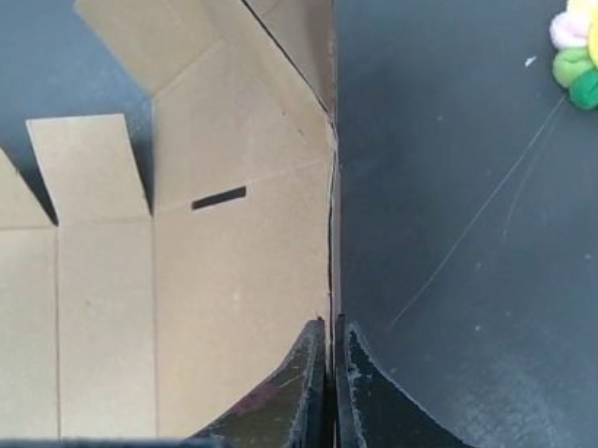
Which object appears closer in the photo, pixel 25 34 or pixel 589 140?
pixel 589 140

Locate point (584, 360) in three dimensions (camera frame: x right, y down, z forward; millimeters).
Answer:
(139, 66, 264)

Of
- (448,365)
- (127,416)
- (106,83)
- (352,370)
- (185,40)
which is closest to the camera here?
(352,370)

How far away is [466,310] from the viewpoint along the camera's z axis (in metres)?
0.279

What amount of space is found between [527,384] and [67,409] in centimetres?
24.4

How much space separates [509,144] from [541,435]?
0.145 meters

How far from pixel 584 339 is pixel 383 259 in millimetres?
106

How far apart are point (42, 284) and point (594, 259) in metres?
0.289

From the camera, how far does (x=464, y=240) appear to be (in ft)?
0.924

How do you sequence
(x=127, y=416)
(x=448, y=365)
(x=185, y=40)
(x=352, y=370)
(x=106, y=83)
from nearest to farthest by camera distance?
(x=352, y=370)
(x=185, y=40)
(x=448, y=365)
(x=127, y=416)
(x=106, y=83)

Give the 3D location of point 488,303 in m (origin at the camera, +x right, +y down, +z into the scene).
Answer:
(0.095, 0.040, 0.277)

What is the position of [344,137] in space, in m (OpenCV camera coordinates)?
(0.024, -0.045, 0.301)

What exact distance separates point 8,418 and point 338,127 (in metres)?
0.242

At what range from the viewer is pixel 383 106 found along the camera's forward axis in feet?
0.972

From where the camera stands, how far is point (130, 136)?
327 mm

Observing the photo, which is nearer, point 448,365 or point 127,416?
point 448,365

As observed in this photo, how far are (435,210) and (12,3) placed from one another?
274mm

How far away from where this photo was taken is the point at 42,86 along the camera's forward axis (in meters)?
0.344

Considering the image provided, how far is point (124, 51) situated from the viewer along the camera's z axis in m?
0.286

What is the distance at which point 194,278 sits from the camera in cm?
26.5

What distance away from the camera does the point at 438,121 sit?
28.9 centimetres

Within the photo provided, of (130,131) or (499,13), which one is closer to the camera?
(499,13)

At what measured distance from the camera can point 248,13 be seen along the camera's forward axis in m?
0.196
